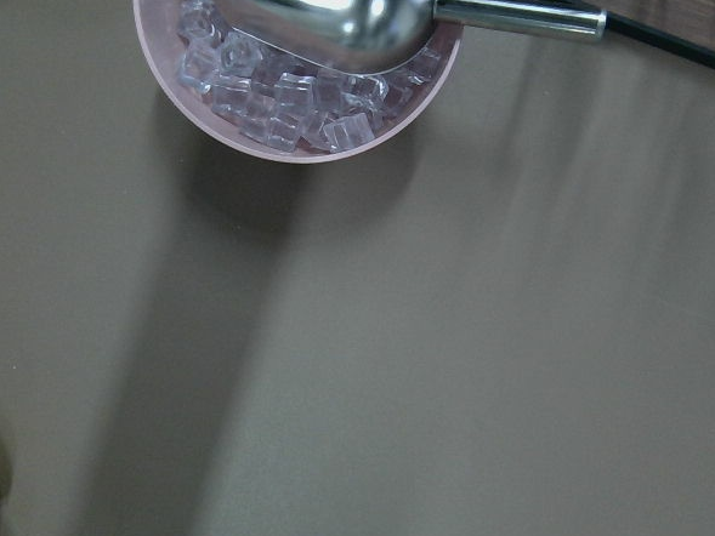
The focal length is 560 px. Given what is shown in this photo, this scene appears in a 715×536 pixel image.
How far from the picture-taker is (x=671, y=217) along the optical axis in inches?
17.35

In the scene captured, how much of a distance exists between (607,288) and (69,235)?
421mm

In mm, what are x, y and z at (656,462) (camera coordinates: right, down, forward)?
(238, 155, 444)

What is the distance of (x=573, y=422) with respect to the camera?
443 mm

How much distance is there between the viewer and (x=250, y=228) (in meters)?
0.438

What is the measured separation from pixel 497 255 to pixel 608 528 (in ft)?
0.771

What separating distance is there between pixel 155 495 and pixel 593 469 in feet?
1.126

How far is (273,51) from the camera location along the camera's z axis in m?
0.375

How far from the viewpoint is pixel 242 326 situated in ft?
1.440

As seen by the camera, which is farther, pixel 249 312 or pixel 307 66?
pixel 249 312

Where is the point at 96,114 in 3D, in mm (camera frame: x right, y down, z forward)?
(-201, -118, 435)

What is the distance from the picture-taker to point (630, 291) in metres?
0.441

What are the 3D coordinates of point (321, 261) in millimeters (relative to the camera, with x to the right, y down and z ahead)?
(-28, -5, 439)

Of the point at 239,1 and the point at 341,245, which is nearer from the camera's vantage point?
the point at 239,1

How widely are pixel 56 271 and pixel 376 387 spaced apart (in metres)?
0.263

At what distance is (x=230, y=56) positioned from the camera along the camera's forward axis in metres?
0.378

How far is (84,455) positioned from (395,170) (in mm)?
327

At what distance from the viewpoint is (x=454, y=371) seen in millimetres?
441

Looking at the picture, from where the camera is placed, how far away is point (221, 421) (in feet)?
1.443

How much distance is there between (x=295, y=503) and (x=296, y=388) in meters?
0.090

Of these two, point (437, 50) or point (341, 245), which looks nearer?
point (437, 50)
